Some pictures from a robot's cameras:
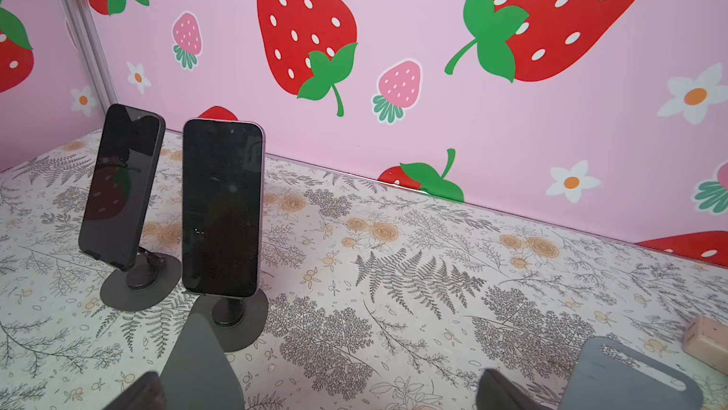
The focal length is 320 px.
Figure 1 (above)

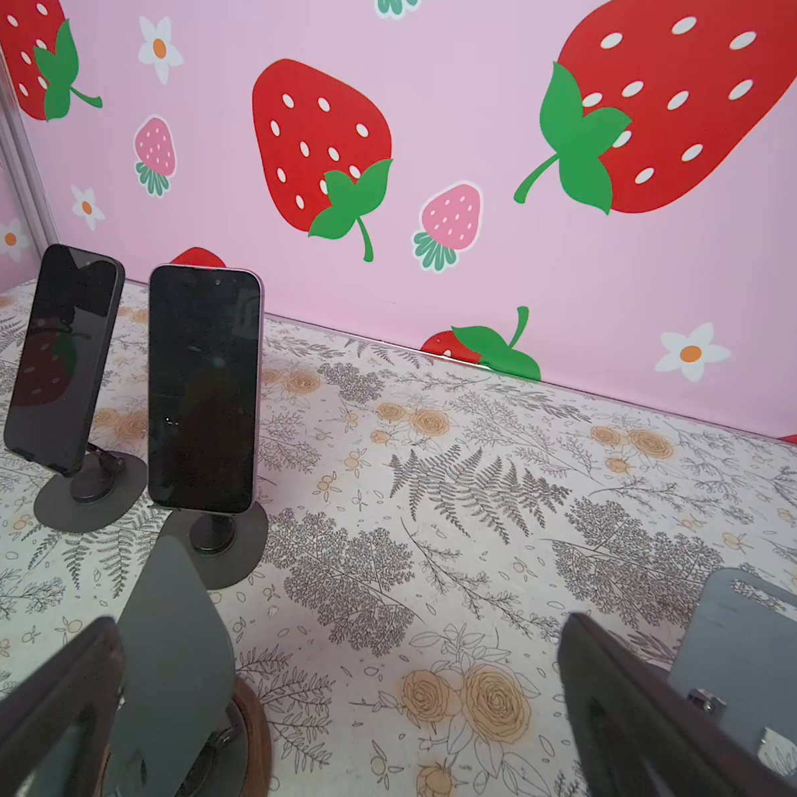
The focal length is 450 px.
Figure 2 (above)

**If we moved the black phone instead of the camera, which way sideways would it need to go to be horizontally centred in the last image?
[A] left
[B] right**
B

